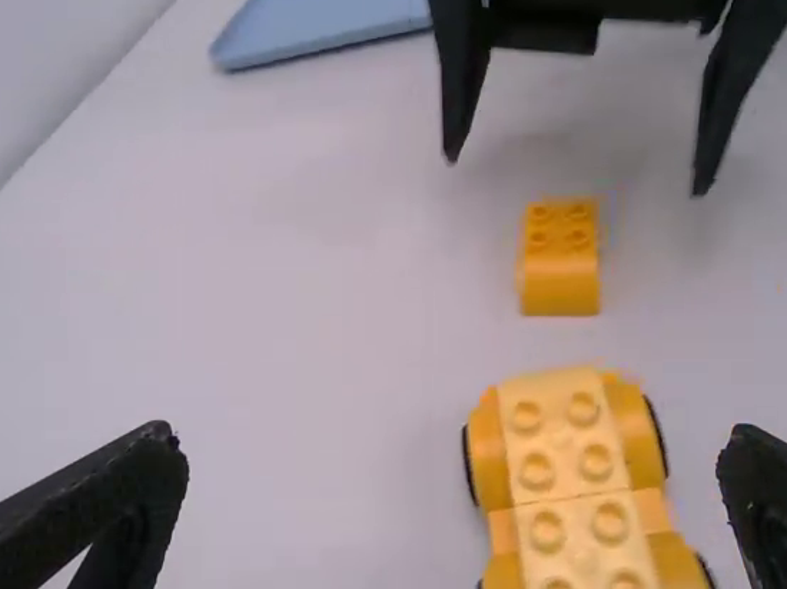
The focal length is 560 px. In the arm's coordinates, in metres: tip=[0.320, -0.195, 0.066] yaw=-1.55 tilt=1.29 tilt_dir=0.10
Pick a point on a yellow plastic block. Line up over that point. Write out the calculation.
Yellow plastic block: pixel (558, 253)
Where the gripper would land: (522, 573)
Offset right in the picture ~ 0.026 m
Offset up in the picture ~ 0.122 m
Picture right, in the arm's axes = (cos(yaw), sin(yaw)) = (cos(-1.55), sin(-1.55)) = (0.021, -1.000)
Picture up, in the arm's axes = (-sin(yaw), cos(yaw)) = (1.000, 0.021)
Move = offset right * picture right + offset up * picture up = 0.026 * (0.021, -1.000) + 0.122 * (1.000, 0.021) = (0.123, -0.023) m
Goal = tip + move = (0.320, -0.195) + (0.123, -0.023) = (0.443, -0.218) m
Length of the move = sqrt(0.123**2 + (-0.023)**2) = 0.125 m
Lined up to begin with (within 0.02 m)? 0.125 >= 0.02, so no
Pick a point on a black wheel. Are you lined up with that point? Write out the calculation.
Black wheel: pixel (664, 458)
Where the gripper would land: (522, 573)
Offset right in the picture ~ 0.044 m
Offset up in the picture ~ 0.038 m
Picture right, in the arm's axes = (cos(yaw), sin(yaw)) = (cos(-1.55), sin(-1.55)) = (0.021, -1.000)
Picture up, in the arm's axes = (-sin(yaw), cos(yaw)) = (1.000, 0.021)
Move = offset right * picture right + offset up * picture up = 0.044 * (0.021, -1.000) + 0.038 * (1.000, 0.021) = (0.039, -0.043) m
Goal = tip + move = (0.320, -0.195) + (0.039, -0.043) = (0.359, -0.238) m
Length of the move = sqrt(0.039**2 + (-0.043)**2) = 0.058 m
Lined up (within 0.02 m)? 0.058 >= 0.02, so no
